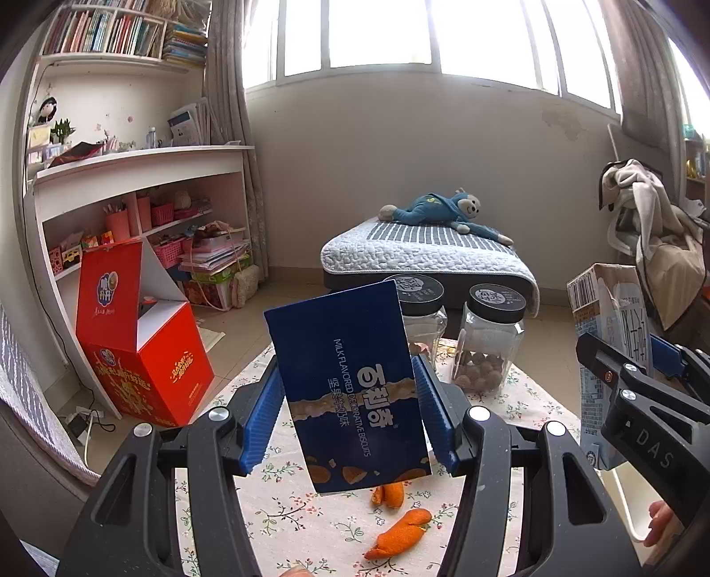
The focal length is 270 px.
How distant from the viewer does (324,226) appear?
4.242ft

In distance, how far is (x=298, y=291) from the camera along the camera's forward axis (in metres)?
1.342

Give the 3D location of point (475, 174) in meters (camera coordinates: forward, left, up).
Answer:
(1.019, -0.547, 0.520)

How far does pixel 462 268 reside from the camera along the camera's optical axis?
610 millimetres

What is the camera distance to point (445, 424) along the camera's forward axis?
0.242 ft

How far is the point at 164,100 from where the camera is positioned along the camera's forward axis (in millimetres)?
869

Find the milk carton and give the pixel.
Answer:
(612, 310)

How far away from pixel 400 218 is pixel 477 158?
0.503 m

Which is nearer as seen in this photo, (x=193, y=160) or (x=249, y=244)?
(x=193, y=160)

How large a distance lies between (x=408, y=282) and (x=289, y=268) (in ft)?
3.629

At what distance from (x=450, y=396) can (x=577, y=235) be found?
4.709ft

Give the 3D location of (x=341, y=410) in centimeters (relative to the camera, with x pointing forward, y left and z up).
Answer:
(10.1, 0.3, -4.6)

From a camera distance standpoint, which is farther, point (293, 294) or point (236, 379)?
point (293, 294)

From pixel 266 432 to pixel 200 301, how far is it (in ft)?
4.371

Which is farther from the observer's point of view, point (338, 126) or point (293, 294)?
point (293, 294)

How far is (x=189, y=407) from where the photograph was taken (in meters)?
0.633

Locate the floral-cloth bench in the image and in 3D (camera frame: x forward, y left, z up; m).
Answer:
[274, 509], at (0.234, 0.087, -0.248)

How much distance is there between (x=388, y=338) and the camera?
10.1 centimetres

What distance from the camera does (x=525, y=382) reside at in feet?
1.326
